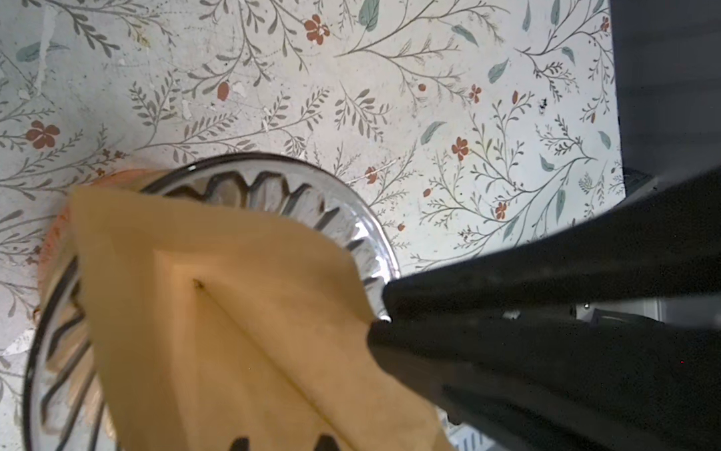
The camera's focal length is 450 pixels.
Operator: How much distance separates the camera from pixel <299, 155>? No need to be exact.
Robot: 0.30 m
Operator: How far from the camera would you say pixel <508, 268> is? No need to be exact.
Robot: 0.09 m
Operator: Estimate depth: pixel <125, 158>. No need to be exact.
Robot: 0.23 m
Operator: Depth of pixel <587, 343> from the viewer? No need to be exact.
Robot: 0.07 m
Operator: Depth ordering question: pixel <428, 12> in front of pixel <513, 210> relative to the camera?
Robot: yes
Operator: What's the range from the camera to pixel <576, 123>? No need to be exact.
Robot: 0.51 m
